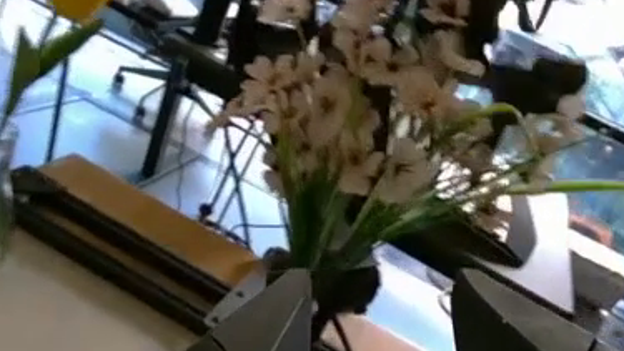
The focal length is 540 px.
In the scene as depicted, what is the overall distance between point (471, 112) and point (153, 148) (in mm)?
1981

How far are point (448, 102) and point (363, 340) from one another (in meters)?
0.353

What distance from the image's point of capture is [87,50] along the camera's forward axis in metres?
3.141

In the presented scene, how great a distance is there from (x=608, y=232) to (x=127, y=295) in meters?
3.059

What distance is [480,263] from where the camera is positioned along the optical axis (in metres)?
0.776

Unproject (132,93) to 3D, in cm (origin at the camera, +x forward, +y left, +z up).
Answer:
(290.4, 95.1, 43.0)

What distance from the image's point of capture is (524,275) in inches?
31.32

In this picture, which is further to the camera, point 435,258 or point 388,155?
point 435,258

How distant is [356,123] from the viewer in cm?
37.1

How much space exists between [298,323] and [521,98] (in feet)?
1.037

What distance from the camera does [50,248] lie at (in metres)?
0.578

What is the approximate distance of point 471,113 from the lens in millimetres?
356

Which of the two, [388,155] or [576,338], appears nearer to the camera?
[576,338]

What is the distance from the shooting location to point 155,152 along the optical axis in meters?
2.198

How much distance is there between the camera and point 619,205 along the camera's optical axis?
114.75 inches

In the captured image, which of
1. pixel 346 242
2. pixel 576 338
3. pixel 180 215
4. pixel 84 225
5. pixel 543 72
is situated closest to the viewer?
pixel 576 338

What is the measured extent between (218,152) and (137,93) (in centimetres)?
60.5

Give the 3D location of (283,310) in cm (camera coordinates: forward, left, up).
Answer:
(8.4, 0.4, -2.1)

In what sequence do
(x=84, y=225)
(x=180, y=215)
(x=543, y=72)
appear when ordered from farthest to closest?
(x=180, y=215)
(x=84, y=225)
(x=543, y=72)

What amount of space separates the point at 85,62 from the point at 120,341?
9.353 feet

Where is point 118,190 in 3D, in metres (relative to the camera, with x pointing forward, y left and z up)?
(0.709, 0.251, -0.020)

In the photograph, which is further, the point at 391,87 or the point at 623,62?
the point at 623,62

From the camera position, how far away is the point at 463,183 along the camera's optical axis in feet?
1.206
